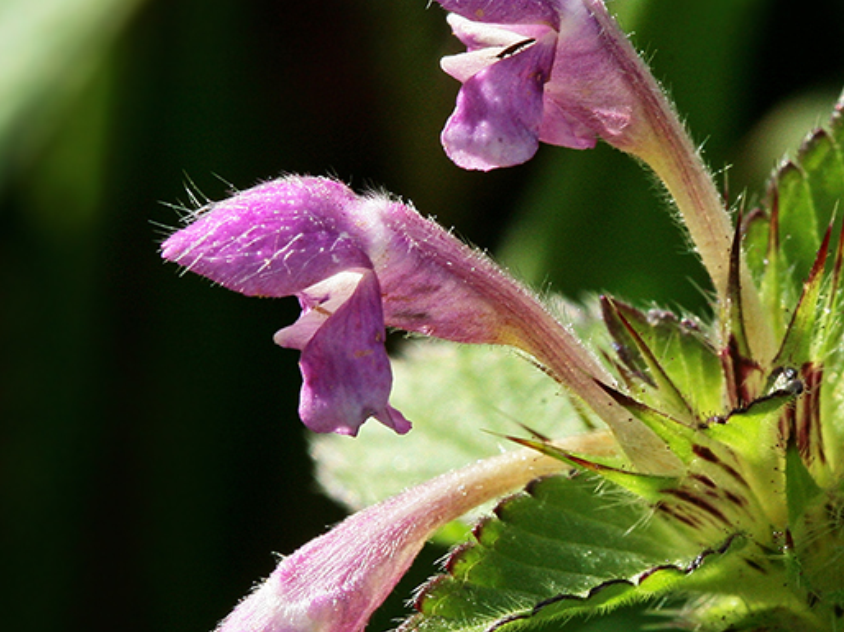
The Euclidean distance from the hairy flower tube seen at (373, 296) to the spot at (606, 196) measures 2.3 in.
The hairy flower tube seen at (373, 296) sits 3.3 in from the camera.
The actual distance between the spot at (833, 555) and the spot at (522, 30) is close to 0.8 in.
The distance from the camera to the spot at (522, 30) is 3.5 in.
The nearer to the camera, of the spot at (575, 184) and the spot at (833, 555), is the spot at (833, 555).
